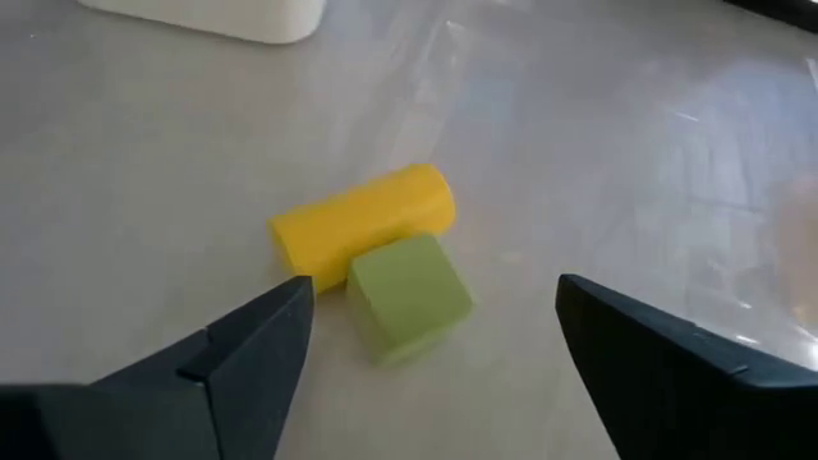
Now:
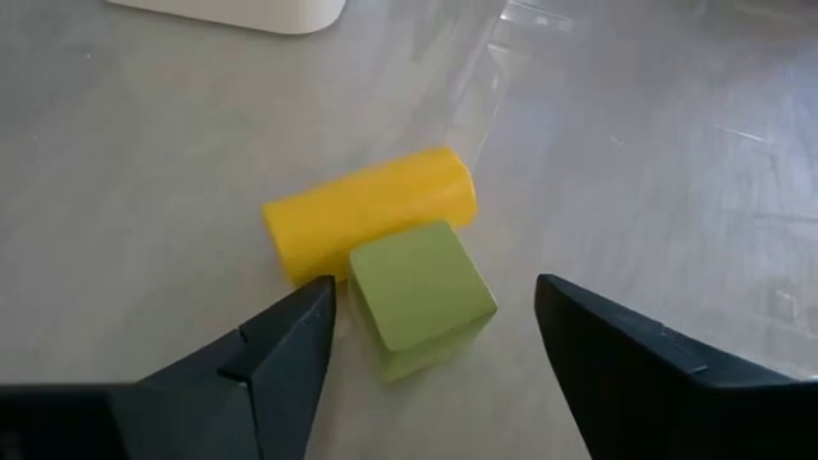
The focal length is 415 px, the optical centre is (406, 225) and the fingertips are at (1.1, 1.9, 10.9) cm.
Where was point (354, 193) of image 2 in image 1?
[351, 209]
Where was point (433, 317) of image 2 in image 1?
[426, 316]
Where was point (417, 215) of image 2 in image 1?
[405, 226]
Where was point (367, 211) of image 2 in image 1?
[363, 224]
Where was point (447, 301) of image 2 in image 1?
[436, 303]
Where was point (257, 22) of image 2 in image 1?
[244, 31]
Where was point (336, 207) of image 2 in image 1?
[337, 221]
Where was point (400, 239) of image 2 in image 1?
[395, 250]
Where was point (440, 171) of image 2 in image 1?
[424, 187]
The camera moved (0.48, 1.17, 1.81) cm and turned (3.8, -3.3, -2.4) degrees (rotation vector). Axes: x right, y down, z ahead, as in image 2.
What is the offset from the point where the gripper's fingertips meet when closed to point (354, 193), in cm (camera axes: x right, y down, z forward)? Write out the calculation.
Match in image 1: (351, 209)
Lens distortion: small
With the camera's turn undone = (351, 209) rotated by (-3.8, 3.3, 2.4) degrees = (375, 235)
Parallax in y = 235 - 193 = 42 px
Pixels from centre = 235 - 225 = 10 px
Depth = (focal length * move down - pixels from centre * move ahead) / parallax = (415 * 1.17 - 10 * 1.81) / 42 = (485.55 - 18.1) / 42 = 467.45 / 42 = 11.1 cm
Right of the camera = (x - centre x) * depth / focal length = (354 - 406) * 11.1 / 415 = -1.4 cm
Down from the camera = (y - centre y) * depth / focal length = (193 - 225) * 11.1 / 415 = -0.9 cm
Offset = (right, down, depth) - fingertips = (-1.4, -0.9, 11.1) - (1.1, 1.9, 10.9) = (-2.5, -2.8, 0.2) cm
Between the fingers? no
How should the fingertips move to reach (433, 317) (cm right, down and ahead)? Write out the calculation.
Match in image 1: (426, 316)
Lens distortion: small
With the camera's turn undone = (426, 316) rotated by (-3.8, 3.3, 2.4) degrees = (446, 347)
Parallax in y = 347 - 317 = 30 px
Pixels from centre = 347 - 225 = 122 px
Depth = (focal length * move down - pixels from centre * move ahead) / parallax = (415 * 1.17 - 122 * 1.81) / 30 = (485.55 - 220.82) / 30 = 264.73 / 30 = 8.8 cm
Right of the camera = (x - centre x) * depth / focal length = (433 - 406) * 8.8 / 415 = 0.6 cm
Down from the camera = (y - centre y) * depth / focal length = (317 - 225) * 8.8 / 415 = 2.0 cm
Offset = (right, down, depth) - fingertips = (0.6, 2.0, 8.8) - (1.1, 1.9, 10.9) = (-0.5, 0.1, -2.1) cm
Between the fingers? yes
